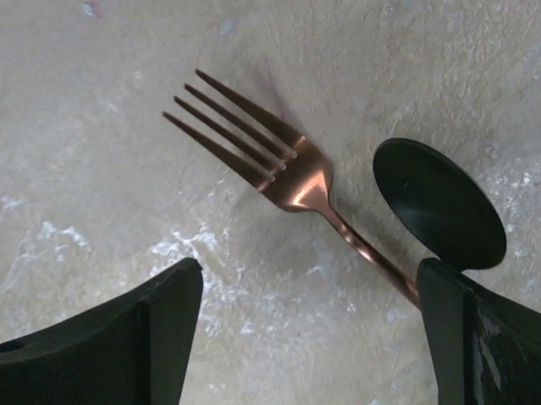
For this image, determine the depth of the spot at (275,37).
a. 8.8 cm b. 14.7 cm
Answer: b
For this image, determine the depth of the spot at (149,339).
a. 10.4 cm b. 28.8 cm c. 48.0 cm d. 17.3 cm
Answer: a
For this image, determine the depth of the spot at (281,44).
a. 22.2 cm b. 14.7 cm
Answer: b
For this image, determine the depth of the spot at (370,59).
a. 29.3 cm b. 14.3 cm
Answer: b
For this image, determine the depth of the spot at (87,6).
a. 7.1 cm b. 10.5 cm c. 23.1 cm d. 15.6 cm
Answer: d
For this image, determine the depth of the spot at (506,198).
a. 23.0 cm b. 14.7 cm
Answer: b
